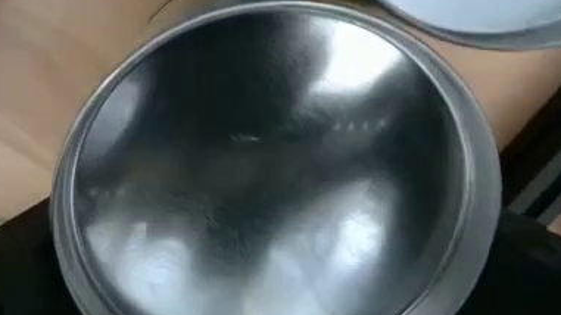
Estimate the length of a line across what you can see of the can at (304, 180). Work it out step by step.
Real size ≈ 6.4 cm
Edges: (55, 180), (499, 180)
Apparent size = 499 - 55 = 444 px
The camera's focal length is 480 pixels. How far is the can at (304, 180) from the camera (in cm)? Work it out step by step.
Distance from the camera = focal length · real size / apparent size = 480 · 6.4 / 444 = 6.9 cm
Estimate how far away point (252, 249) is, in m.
0.068
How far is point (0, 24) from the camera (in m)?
0.157
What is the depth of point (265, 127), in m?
0.066
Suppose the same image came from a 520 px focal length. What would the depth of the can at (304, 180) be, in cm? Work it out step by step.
Distance from the camera = focal length · real size / apparent size = 520 · 6.4 / 444 = 7.5 cm
